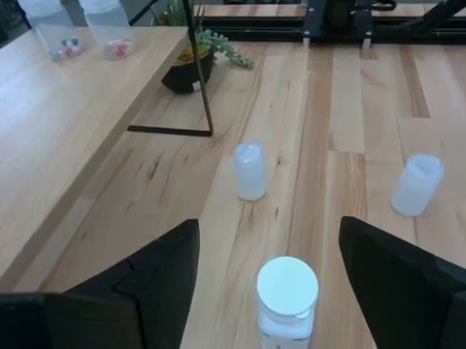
Q1. If the translucent bottle @ (106, 15) were nudged slightly to the right in the image, would the gap between it and the chunky white bottle @ (250, 173) in the photo shrink?
A1. yes

Q2. From the camera's viewpoint, should the translucent bottle @ (106, 15) be moved right or left to close the sideways gap to the chunky white bottle @ (250, 173)?
A2. right

Q3. Using a depth slice that isolates whichever of the chunky white bottle @ (250, 173) and the round cap @ (287, 284) is nearer, would the slice exclude the round cap @ (287, 284)?
A3. no

Q4. To focus on the round cap @ (287, 284) instead of the chunky white bottle @ (250, 173), should a photographer set the lens nearer or farther?
A4. nearer

